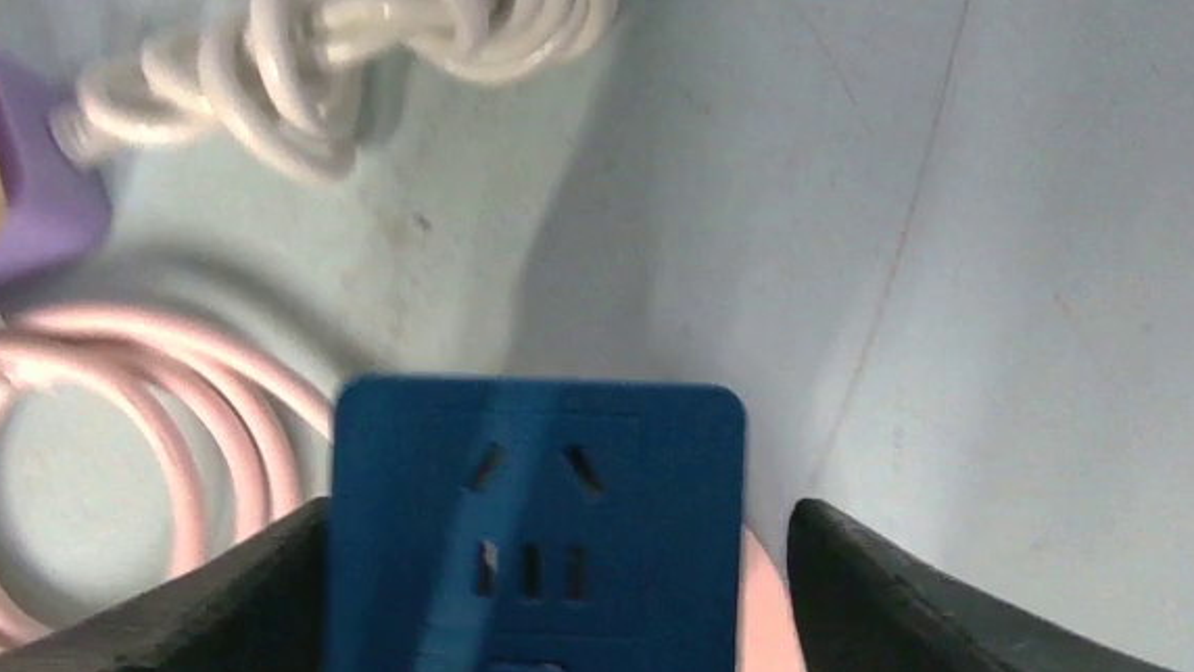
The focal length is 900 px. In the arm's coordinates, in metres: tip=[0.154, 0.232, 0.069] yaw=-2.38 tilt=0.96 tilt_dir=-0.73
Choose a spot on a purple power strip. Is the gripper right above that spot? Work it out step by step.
Purple power strip: at (61, 207)
Spot straight below the gripper: (564, 524)
Gap right in the picture ≈ -0.126 m
Gap up in the picture ≈ 0.073 m
Picture right, in the arm's axes = (cos(yaw), sin(yaw)) = (cos(-2.38), sin(-2.38)) = (-0.724, -0.690)
Picture up, in the arm's axes = (-sin(yaw), cos(yaw)) = (0.690, -0.724)
Move = gap right × picture right + gap up × picture up = -0.126 × (-0.724, -0.690) + 0.073 × (0.690, -0.724) = (0.142, 0.034) m
Goal = tip + move = (0.154, 0.232) + (0.142, 0.034) = (0.296, 0.266) m
Distance to move = √(0.142² + 0.034²) = 0.146 m
Lined up (within 0.02 m)? 0.146 ≥ 0.02, so no
